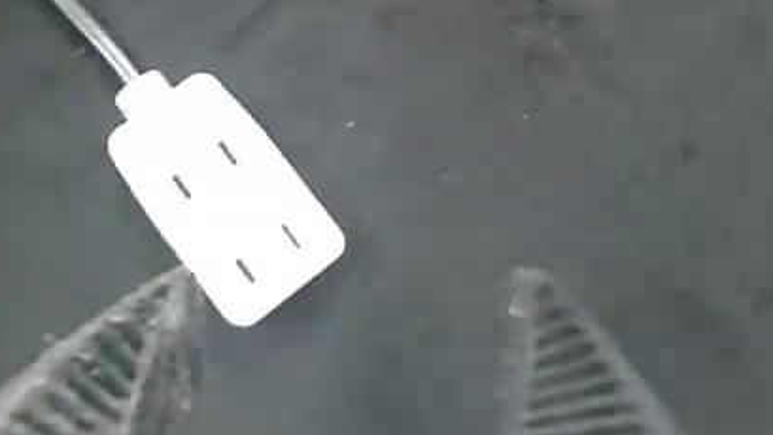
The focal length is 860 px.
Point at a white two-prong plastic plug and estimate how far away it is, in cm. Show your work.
Position in the image: (220, 191)
Edge pixels: (132, 80), (296, 291)
Size in the image = √((296 − 132)² + (291 − 80)²) = 267 px
True size ≈ 5.8 cm
Distance = focal length × true size / size in the image = 860 × 5.8 / 267 = 18.7 cm
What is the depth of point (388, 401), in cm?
19.5
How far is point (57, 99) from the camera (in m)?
0.190
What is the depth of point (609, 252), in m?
0.206
